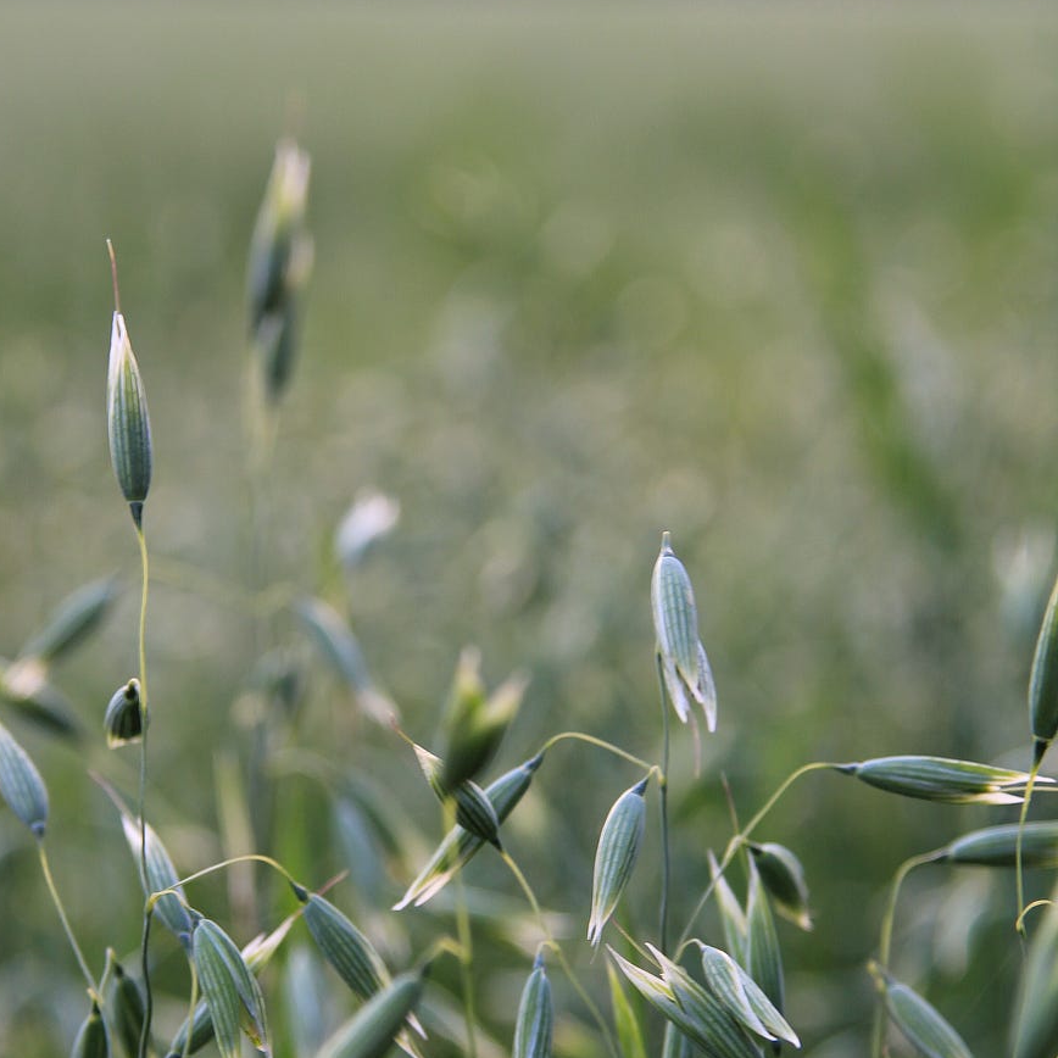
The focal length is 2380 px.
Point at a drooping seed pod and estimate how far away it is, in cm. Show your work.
Location: (128, 421)
Opposite edges: (117, 308), (138, 527)
Size in the image = sqrt((138 - 117)^2 + (527 - 308)^2) = 220 px
Physical size ≈ 2.3 cm
Distance = focal length * physical size / size in the image = 2380 * 2.3 / 220 = 24.9 cm
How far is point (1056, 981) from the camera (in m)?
0.217
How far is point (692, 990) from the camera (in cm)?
24.9
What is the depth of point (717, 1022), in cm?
24.6
